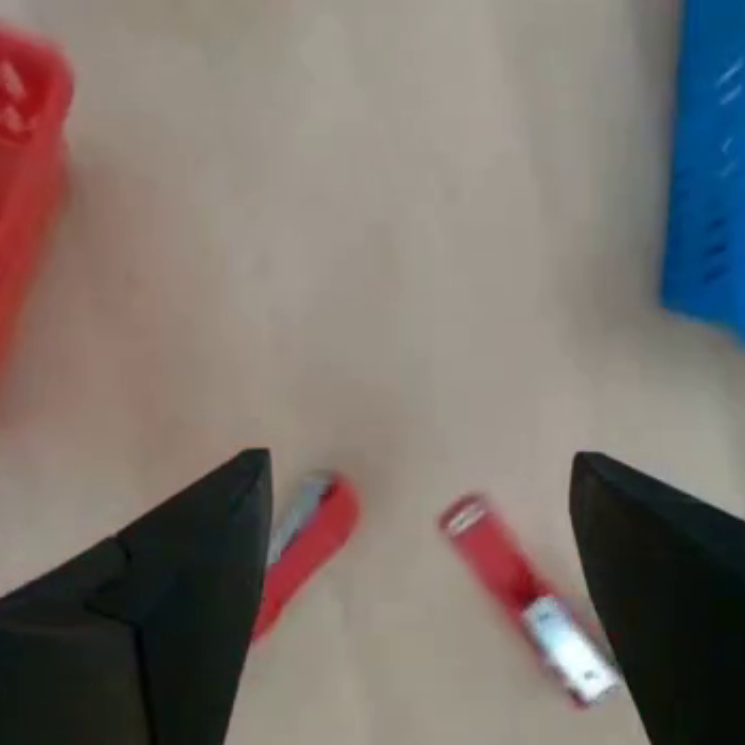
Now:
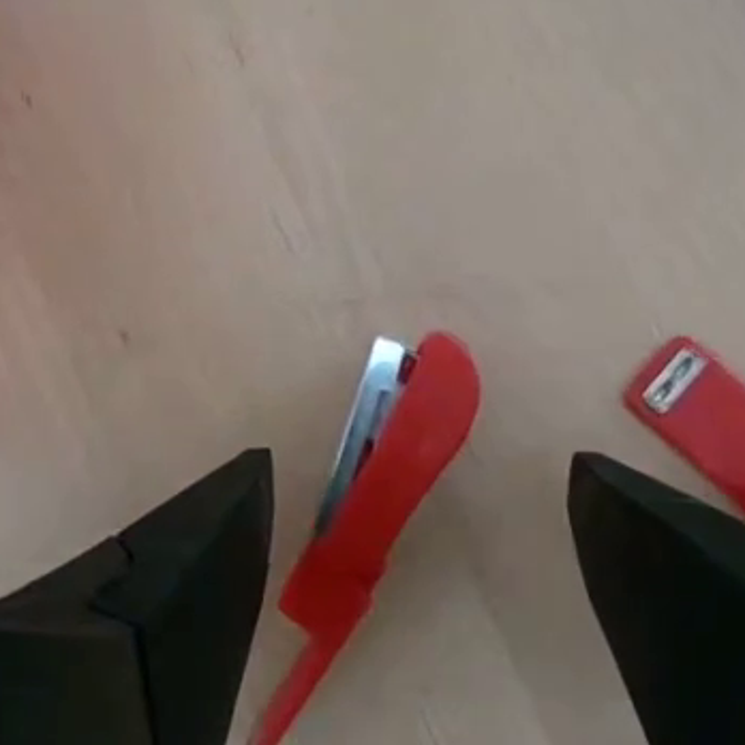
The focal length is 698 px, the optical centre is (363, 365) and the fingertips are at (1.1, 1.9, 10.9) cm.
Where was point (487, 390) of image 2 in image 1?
[366, 512]
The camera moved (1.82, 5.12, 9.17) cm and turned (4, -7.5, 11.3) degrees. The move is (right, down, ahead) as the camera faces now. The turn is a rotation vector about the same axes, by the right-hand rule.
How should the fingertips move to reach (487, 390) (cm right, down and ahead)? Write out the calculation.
Same point in image 1: (366, 512)
Lens distortion: small
With the camera's turn undone = (366, 512) rotated by (-4, 7.5, -11.3) degrees = (493, 553)
Parallax in y = 553 - 390 = 163 px
Pixels from centre = 553 - 365 = 188 px
Depth = (focal length * move down - pixels from centre * move ahead) / parallax = (698 * 5.12 - 188 * 9.17) / 163 = (3573.76 - 1723.96) / 163 = 1849.8 / 163 = 11.3 cm
Right of the camera = (x - centre x) * depth / focal length = (487 - 363) * 11.3 / 698 = 2.0 cm
Down from the camera = (y - centre y) * depth / focal length = (390 - 365) * 11.3 / 698 = 0.4 cm
From the fingertips = (right, down, depth) - fingertips = (2.0, 0.4, 11.3) - (1.1, 1.9, 10.9) = (0.9, -1.5, 0.4) cm
Between the fingers? maybe
